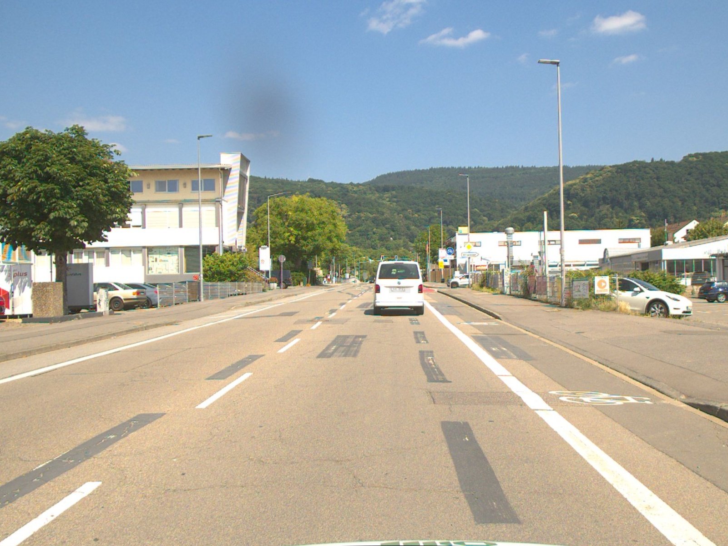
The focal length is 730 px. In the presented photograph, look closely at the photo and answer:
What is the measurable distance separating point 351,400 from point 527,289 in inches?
1149

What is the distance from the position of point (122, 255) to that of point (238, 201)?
39.1 feet

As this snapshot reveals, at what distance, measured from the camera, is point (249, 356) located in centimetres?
1387

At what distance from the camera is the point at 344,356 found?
545 inches

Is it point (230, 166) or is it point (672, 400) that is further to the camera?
point (230, 166)

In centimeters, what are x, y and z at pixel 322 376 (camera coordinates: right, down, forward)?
(-62, 147, 1102)

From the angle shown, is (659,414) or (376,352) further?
(376,352)

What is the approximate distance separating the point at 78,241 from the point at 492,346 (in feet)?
61.3

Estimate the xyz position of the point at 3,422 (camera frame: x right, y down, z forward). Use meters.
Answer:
(-3.87, 1.53, 8.11)

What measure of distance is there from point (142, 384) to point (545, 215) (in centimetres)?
5591

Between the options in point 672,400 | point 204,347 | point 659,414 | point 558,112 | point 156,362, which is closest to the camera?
point 659,414

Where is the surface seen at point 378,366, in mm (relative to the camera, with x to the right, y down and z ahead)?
(238, 1479, 12212)

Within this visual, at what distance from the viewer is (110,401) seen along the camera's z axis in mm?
9263

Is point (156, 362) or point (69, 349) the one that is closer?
point (156, 362)

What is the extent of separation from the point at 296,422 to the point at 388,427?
0.95 meters

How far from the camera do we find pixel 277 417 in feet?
26.2

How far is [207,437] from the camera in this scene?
7.05 metres

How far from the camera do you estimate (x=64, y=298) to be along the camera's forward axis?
2626 centimetres

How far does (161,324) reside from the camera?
26174 millimetres

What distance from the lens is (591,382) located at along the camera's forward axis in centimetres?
1067

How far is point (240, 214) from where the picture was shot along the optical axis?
7787 centimetres

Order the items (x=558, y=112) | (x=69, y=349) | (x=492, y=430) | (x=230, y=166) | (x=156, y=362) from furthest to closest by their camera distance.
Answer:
1. (x=230, y=166)
2. (x=558, y=112)
3. (x=69, y=349)
4. (x=156, y=362)
5. (x=492, y=430)

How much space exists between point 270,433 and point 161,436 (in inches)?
41.2
